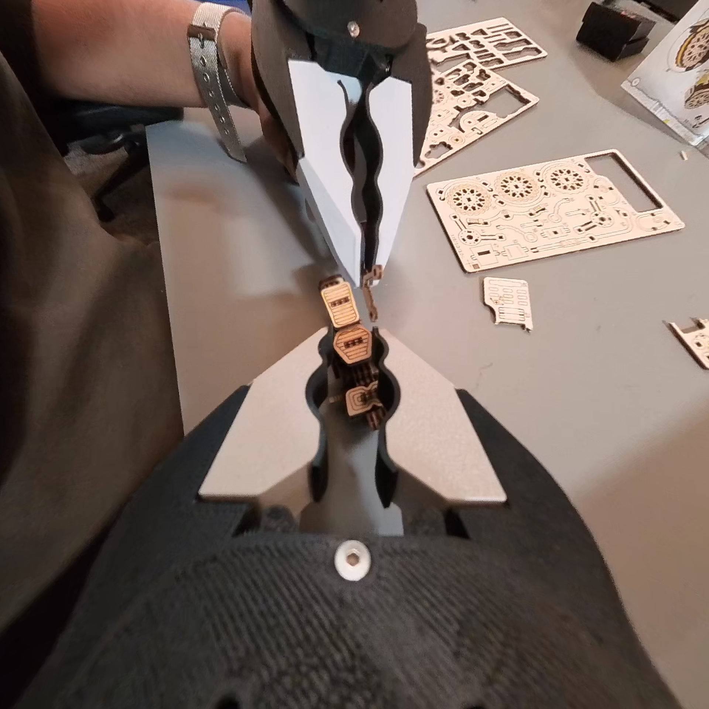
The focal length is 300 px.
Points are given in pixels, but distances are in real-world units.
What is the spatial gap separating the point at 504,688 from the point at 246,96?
0.989ft

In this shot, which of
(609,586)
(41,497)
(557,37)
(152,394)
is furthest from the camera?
(557,37)

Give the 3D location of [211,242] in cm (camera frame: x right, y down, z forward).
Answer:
(-10.9, -8.5, 22.5)

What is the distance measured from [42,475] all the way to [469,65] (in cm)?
47.2

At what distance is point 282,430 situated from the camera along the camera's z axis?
79 mm

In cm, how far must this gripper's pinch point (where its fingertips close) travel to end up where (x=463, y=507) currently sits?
10.4

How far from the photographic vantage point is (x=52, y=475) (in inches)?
5.38

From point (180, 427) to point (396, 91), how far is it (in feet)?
0.718

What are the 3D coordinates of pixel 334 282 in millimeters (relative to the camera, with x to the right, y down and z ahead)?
(-11, -39, 161)

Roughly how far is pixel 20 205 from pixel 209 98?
148 mm

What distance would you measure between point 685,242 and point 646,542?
20.6cm

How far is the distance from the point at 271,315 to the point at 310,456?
0.144 m

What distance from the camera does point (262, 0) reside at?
0.127 metres

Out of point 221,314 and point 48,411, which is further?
point 221,314

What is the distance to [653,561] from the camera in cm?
13.8

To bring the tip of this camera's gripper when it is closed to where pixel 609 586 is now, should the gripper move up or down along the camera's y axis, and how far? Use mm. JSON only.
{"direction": "down", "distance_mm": 54}

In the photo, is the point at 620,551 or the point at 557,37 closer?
the point at 620,551

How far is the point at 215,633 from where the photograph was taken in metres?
0.042

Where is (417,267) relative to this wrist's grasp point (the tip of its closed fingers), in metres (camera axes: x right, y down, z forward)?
(0.045, -0.047, 0.058)

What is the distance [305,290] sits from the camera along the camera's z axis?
20.5cm

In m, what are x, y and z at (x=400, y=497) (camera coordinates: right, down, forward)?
(0.011, 0.035, 0.073)

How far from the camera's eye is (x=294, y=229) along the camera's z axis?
22.8cm

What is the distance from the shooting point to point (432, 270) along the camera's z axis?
0.209 metres

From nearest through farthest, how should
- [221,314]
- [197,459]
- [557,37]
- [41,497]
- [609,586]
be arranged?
[609,586] < [197,459] < [41,497] < [221,314] < [557,37]

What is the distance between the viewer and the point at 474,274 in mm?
206

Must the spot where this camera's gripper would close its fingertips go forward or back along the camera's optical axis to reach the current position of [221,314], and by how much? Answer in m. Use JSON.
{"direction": "forward", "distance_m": 0.047}

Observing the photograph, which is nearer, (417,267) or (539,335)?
(539,335)
